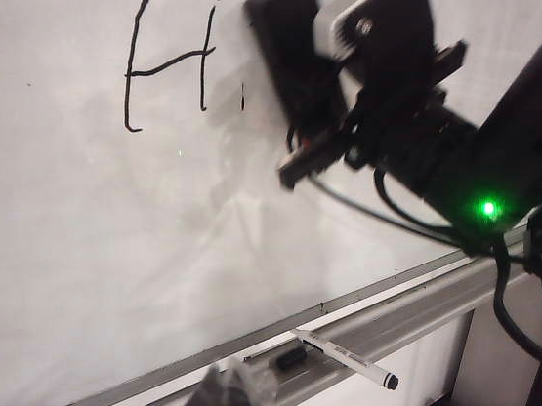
Operator: Find the distance between the glossy whiteboard at (61, 253) and the camera.
Robot: about 0.328 metres
Operator: What is the two-direction offset between the gripper axis and the black magnetic whiteboard eraser at (283, 43)?
Robot: 0.022 metres right, 0.023 metres up
Operator: Is it a move to the right to line the TCP up with the small black cap at (289, 359)? (Y/N)
Robot: Y
Operator: Should the end effector go left or right so it's aligned with the glossy whiteboard at (61, 253)?
Robot: left
Operator: Along the gripper's pointing direction, how far is the fingertip plane from the small black cap at (289, 359)?
Robot: about 0.279 metres
Operator: Would the hand remain short of the black magnetic whiteboard eraser at (283, 43) following a 0.73 metres forward move along its axis? (Y/N)
Robot: N
